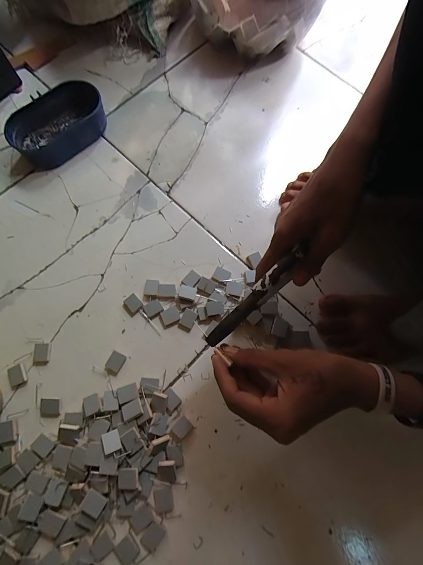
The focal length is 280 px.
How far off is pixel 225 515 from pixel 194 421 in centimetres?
11.0

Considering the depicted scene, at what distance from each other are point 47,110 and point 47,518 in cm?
57.0

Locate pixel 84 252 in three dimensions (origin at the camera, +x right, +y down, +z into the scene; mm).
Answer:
(-193, -45, 418)

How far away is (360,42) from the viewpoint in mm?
584

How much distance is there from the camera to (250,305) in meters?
0.300

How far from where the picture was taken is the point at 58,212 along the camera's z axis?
1.431 ft

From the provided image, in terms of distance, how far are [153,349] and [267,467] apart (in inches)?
8.26

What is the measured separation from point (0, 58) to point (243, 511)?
0.760 metres

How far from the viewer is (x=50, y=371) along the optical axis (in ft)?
1.203

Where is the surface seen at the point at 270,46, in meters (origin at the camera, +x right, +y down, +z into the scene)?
(0.102, -0.408, 0.487)

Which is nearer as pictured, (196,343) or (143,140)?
(196,343)

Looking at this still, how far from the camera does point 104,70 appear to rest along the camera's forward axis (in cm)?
50.9

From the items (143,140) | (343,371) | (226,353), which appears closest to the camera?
(343,371)

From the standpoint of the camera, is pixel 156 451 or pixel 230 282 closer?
pixel 156 451

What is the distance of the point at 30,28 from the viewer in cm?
55.7

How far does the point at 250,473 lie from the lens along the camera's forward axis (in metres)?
0.346

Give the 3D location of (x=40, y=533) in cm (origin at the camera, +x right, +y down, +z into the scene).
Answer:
(-19.6, 28.9, 31.3)

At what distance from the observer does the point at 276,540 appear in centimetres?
32.4

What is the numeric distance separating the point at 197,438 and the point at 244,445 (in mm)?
62

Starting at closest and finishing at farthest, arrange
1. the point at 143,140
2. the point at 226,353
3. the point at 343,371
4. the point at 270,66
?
the point at 343,371
the point at 226,353
the point at 143,140
the point at 270,66

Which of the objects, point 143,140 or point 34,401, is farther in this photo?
point 143,140

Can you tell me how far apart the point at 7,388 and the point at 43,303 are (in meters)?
0.118

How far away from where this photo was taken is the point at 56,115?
460mm
